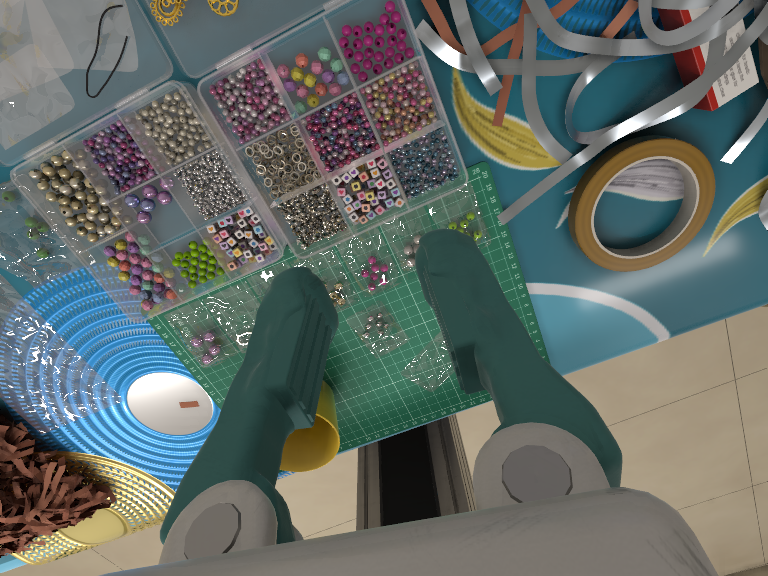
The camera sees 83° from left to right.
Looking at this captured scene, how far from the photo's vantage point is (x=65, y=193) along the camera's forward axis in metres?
0.295

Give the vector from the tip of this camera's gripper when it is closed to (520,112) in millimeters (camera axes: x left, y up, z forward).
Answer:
(-96, 119, 175)

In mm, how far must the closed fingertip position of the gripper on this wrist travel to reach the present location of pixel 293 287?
24

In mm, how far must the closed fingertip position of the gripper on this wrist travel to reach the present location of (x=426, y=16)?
224

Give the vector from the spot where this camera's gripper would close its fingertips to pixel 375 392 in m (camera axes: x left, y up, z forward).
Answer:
(0.005, -0.099, 0.284)

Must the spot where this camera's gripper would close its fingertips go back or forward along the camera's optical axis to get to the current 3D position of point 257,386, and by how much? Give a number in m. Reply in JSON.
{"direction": "back", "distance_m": 0.032}

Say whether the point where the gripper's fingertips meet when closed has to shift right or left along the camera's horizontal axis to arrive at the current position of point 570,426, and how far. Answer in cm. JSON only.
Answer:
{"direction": "right", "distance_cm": 3.2}

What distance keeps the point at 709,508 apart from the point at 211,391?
2121 millimetres

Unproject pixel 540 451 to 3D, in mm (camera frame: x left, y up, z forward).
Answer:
(-23, -24, 63)

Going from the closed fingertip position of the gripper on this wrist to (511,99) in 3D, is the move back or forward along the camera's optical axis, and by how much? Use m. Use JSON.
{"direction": "forward", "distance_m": 0.171}

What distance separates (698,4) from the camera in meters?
0.251

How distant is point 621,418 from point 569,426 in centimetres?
166.6

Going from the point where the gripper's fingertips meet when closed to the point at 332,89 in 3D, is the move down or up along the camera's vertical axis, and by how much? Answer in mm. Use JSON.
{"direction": "up", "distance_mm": 125}

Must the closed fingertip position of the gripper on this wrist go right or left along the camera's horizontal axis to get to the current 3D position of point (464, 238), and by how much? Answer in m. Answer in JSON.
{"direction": "right", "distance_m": 0.023}

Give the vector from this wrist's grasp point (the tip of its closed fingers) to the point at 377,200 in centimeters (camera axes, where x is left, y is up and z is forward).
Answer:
(0.2, 6.0, 18.4)

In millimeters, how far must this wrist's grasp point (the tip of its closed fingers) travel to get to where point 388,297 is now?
237

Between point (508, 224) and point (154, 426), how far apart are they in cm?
37.7

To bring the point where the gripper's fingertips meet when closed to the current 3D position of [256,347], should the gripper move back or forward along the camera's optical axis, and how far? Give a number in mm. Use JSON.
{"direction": "back", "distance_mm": 18}

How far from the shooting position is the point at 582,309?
1.230 ft

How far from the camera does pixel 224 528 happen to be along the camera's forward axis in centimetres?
6.7
